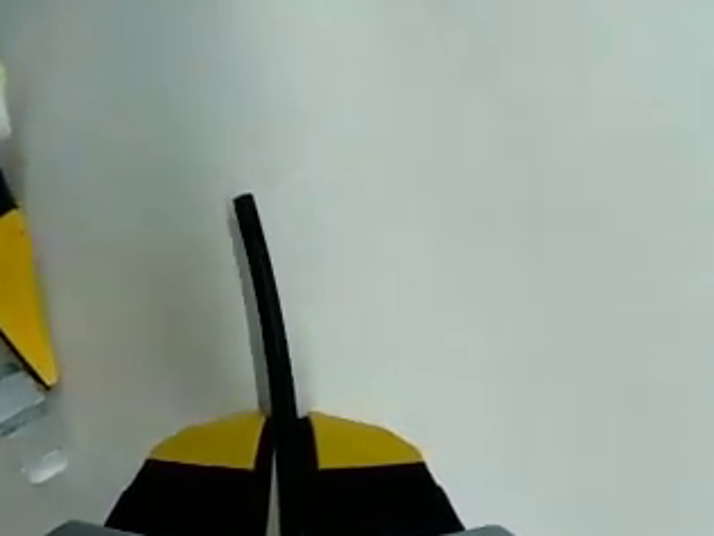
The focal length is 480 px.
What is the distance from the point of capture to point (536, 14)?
20.3 centimetres

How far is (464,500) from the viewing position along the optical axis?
0.130 meters

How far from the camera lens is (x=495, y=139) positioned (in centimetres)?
17.1

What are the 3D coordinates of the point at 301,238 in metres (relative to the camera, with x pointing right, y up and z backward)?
(-0.017, 0.009, -0.146)

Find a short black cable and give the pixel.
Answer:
(260, 304)

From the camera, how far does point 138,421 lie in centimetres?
12.1

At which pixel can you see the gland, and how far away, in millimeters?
(12, 403), 101 millimeters

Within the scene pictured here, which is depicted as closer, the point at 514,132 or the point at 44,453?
the point at 44,453

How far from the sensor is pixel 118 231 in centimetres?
13.6

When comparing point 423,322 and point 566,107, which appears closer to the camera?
point 423,322

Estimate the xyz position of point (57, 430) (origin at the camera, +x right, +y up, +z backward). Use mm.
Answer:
(-83, -52, -114)

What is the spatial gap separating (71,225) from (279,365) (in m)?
0.081

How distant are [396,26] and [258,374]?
0.148 meters

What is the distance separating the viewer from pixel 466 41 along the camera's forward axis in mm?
187

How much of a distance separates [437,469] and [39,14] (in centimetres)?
23.9

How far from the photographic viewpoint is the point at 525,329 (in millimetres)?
149

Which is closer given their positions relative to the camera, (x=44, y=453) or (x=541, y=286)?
(x=44, y=453)

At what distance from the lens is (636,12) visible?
22.5 centimetres

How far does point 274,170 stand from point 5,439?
0.405 feet
